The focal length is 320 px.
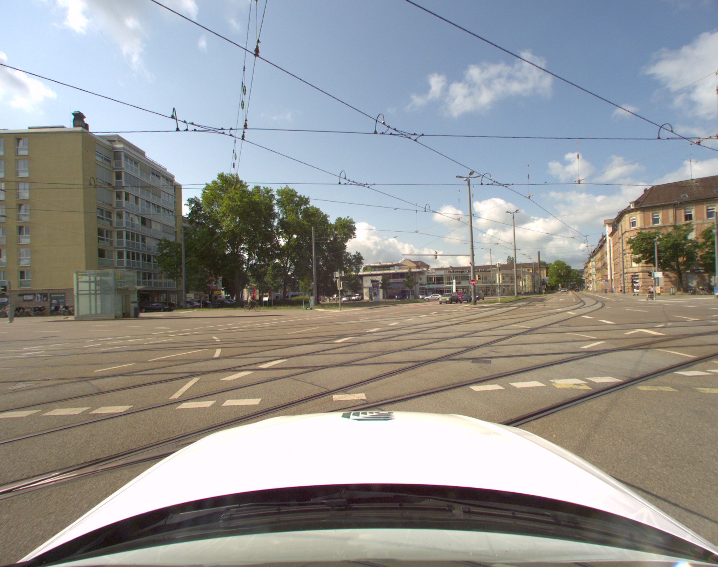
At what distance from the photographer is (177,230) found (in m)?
58.8

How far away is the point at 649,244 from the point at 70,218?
86.3 meters

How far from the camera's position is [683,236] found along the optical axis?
4478 centimetres

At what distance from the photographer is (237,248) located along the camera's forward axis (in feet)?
168

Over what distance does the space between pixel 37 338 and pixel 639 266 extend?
78.4 meters

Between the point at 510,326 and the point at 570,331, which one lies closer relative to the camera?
the point at 570,331

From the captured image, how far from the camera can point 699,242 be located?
4595 cm

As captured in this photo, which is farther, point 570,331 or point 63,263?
point 63,263

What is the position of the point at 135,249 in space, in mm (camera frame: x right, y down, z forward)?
(-32245, -4758, 46304)

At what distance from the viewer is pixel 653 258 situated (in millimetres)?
49976

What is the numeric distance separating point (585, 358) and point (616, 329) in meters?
5.94

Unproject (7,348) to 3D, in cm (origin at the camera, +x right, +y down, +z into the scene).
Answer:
(-1402, 257, 1278)

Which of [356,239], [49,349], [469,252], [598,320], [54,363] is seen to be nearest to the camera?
[54,363]

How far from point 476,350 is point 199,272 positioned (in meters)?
44.6

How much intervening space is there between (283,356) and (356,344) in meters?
2.35

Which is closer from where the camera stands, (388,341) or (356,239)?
(388,341)

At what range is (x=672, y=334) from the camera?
944 centimetres

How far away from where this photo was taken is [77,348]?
11735mm

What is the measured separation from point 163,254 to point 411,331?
142ft

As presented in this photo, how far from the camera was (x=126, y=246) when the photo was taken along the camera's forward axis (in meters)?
44.7

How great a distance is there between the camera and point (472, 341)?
30.9 ft

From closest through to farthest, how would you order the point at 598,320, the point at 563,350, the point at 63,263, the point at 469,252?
1. the point at 563,350
2. the point at 598,320
3. the point at 469,252
4. the point at 63,263

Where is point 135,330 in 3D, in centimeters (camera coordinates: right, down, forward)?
(-1269, 268, 1813)
